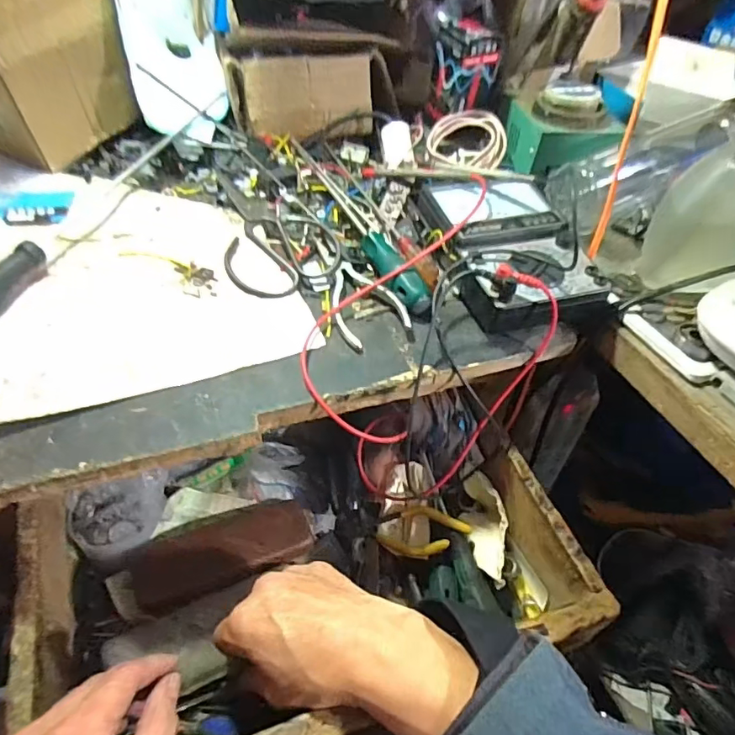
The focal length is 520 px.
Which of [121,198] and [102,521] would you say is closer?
[102,521]

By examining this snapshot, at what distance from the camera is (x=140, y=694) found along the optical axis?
310 mm

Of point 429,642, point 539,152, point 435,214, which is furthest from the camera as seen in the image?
point 539,152

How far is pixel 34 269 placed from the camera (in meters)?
0.435

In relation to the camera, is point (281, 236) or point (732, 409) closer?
point (732, 409)

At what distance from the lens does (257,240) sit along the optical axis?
1.604 ft

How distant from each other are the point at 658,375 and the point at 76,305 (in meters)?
0.469

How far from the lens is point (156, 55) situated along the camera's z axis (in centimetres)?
71.2

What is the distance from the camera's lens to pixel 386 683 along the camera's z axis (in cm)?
29.6

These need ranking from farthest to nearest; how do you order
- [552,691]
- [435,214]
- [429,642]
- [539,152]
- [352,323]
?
[539,152] > [435,214] > [352,323] > [429,642] > [552,691]

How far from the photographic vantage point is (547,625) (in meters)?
0.360

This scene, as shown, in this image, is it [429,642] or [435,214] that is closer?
[429,642]

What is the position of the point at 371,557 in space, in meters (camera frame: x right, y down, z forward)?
(0.004, 0.176, 0.485)

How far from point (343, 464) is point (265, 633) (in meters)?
0.188

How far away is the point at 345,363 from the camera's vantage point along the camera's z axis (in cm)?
40.8

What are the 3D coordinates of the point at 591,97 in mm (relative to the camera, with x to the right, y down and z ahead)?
(227, -274, 529)

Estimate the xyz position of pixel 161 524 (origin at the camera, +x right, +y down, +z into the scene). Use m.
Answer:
(-0.180, 0.137, 0.455)

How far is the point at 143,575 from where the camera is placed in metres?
0.432

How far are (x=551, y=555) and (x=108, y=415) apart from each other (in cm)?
35.3

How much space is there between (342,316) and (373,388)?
85 mm

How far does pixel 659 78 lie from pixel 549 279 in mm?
327

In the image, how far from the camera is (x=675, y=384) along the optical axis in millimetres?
402

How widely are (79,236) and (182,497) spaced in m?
0.260
